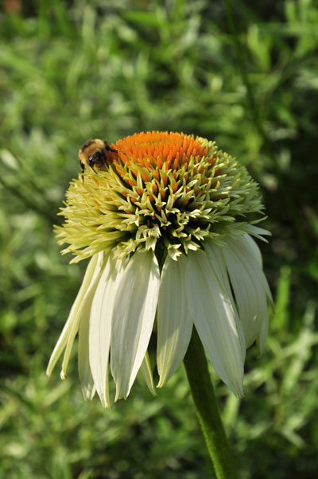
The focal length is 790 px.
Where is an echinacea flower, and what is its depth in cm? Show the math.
Pixel: (164, 262)
Endpoints: (126, 396), (183, 136)
Size in the image = √((183 − 126)² + (396 − 136)²) = 266 px
Real size ≈ 7.2 cm
Depth = focal length × real size ÷ size in the image = 790 × 7.2 ÷ 266 = 21.4 cm
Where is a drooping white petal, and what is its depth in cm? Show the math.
Pixel: (103, 326)
Endpoints: (103, 406), (111, 253)
Size in the image = √((111 − 103)² + (406 − 253)²) = 153 px
Real size ≈ 4.0 cm
Depth = focal length × real size ÷ size in the image = 790 × 4.0 ÷ 153 = 20.7 cm
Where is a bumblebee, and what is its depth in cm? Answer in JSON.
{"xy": [95, 153], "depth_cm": 22.2}
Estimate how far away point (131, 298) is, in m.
0.205
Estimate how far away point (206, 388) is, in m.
0.210
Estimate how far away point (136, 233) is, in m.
0.216
